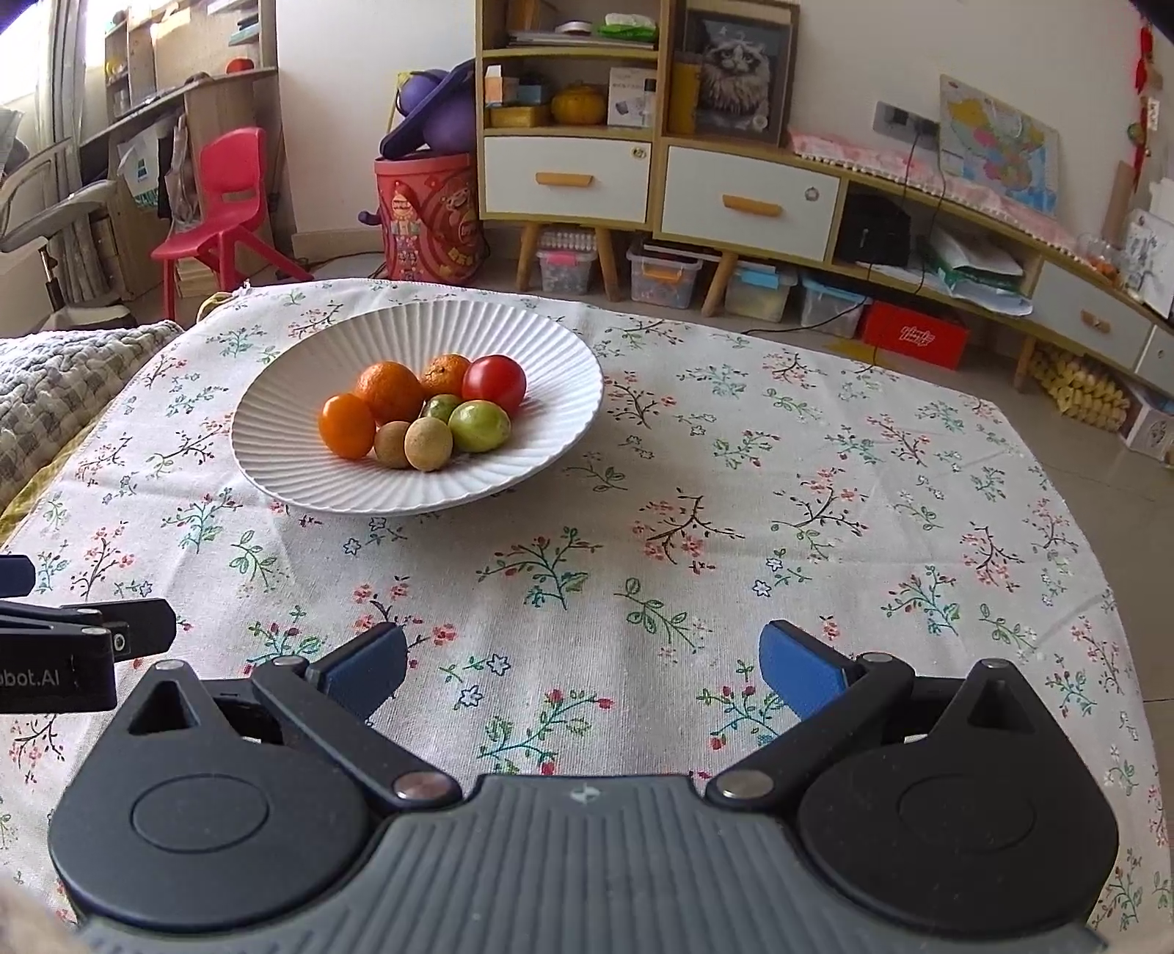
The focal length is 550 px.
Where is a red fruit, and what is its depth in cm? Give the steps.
Location: (494, 381)
Opposite edges: (467, 371), (526, 392)
Span in pixels = sqrt((526 - 467)^2 + (392 - 371)^2) = 63 px
Real span: about 3.5 cm
Distance from the camera = focal length * real span / span in pixels = 550 * 3.5 / 63 = 30.6 cm
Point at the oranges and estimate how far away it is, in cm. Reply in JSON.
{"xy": [388, 391], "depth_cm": 28.4}
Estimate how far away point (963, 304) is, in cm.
96.3
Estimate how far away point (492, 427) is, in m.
0.268
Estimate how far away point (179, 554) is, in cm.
23.7
